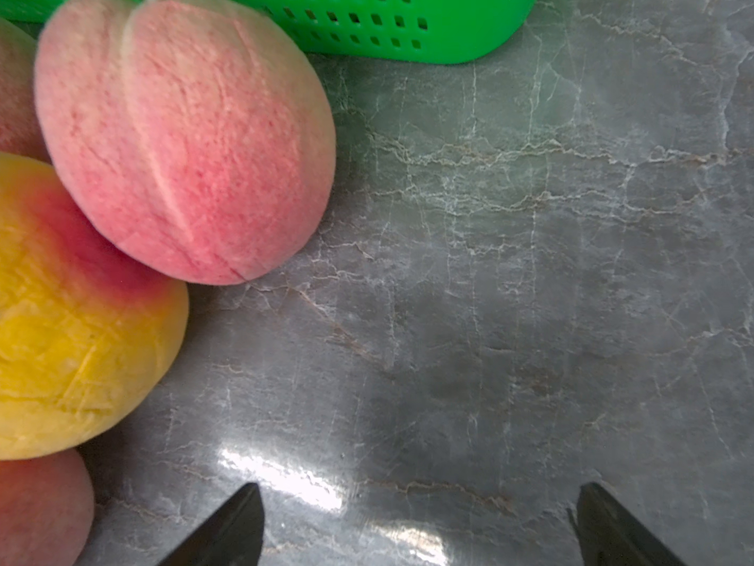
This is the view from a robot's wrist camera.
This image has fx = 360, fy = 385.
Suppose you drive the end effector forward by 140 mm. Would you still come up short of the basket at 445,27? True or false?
false
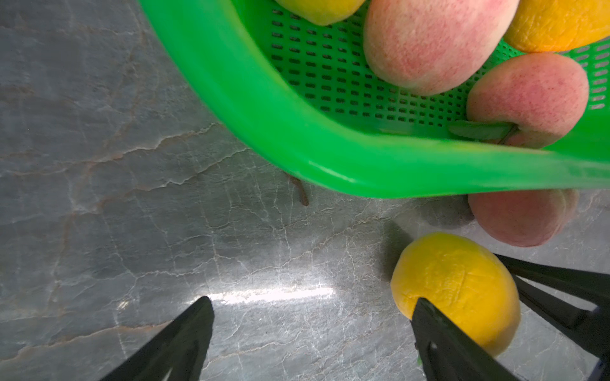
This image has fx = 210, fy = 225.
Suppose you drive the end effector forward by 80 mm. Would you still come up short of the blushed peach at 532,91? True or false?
true
